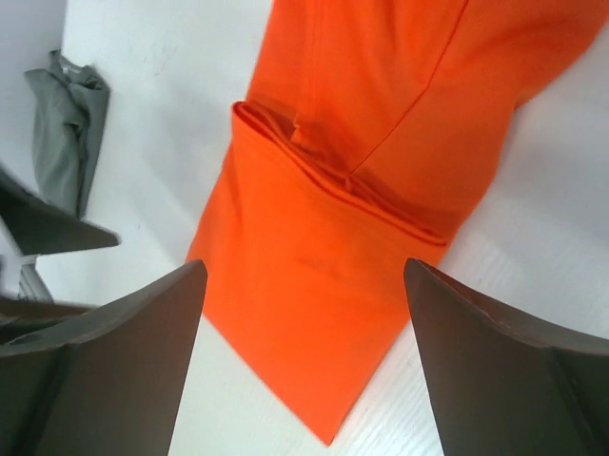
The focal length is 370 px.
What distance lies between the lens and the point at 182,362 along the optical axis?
12.4 cm

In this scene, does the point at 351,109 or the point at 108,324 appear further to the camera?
the point at 351,109

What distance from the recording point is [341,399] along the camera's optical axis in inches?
10.40

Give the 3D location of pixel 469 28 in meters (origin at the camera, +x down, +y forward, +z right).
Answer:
(-0.108, 0.194, 0.086)

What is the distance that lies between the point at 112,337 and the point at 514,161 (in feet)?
0.670

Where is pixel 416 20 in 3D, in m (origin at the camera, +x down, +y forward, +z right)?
(-0.122, 0.211, 0.064)

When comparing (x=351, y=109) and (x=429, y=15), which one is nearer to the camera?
(x=429, y=15)

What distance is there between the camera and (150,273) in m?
0.433

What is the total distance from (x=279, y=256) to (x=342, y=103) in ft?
0.394

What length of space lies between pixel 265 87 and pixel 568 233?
0.231m

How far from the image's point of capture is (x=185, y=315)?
12.7 centimetres

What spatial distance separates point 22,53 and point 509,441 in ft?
2.429

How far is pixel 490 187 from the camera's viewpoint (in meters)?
0.207

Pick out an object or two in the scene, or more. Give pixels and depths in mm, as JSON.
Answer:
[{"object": "grey shirt", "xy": [62, 123], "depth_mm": 459}]

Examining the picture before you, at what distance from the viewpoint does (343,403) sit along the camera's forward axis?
26.4 cm

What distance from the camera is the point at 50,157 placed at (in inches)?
19.41

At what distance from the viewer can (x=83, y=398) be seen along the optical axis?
0.229 ft

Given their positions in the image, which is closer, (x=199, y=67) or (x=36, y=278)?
(x=199, y=67)
